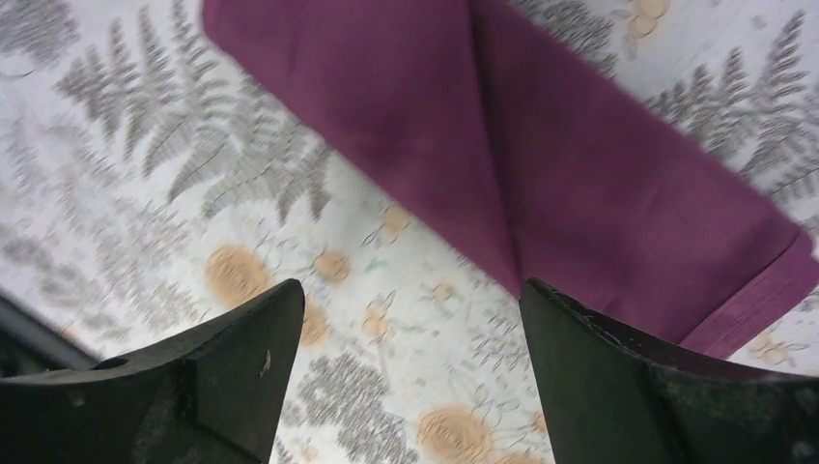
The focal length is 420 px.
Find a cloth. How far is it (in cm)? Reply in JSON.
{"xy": [570, 192], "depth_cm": 17.1}
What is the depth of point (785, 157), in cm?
16.0
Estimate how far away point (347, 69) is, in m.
0.173
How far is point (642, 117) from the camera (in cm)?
16.0
